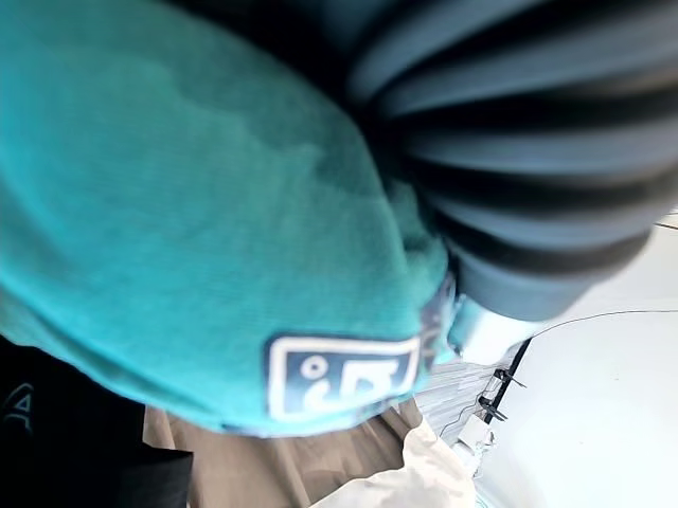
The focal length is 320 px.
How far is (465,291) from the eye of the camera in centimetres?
8.9

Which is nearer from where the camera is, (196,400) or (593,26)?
(593,26)

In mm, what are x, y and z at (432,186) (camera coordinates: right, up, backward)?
(19, 17, -71)

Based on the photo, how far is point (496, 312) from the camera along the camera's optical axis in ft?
0.291

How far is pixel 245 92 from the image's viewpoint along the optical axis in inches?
2.21

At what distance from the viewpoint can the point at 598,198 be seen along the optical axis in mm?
58

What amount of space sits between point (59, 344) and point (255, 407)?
0.139 feet

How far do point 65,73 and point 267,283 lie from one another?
45mm

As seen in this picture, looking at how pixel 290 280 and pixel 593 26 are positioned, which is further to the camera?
pixel 290 280

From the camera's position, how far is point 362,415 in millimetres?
80

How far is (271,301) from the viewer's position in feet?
0.205

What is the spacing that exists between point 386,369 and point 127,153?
65mm

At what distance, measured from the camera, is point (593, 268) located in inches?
2.74

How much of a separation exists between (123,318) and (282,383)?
0.033m

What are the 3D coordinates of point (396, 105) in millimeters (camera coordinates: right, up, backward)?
(10, 31, -63)

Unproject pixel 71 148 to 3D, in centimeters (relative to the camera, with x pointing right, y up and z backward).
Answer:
(-4.4, 1.8, -5.1)

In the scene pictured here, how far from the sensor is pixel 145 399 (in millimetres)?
71

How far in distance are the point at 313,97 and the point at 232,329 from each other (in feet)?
0.156

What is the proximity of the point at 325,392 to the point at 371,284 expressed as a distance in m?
0.026

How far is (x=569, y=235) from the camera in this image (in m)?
0.062
